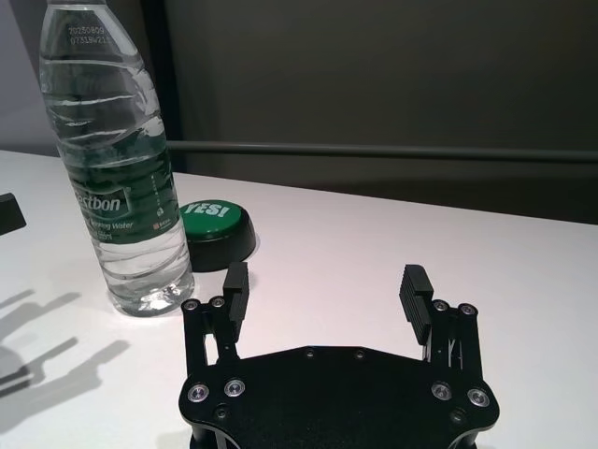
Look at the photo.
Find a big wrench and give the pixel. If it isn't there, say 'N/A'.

N/A

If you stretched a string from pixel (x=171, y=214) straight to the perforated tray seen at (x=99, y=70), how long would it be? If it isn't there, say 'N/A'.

N/A

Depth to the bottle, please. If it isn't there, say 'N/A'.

0.218 meters

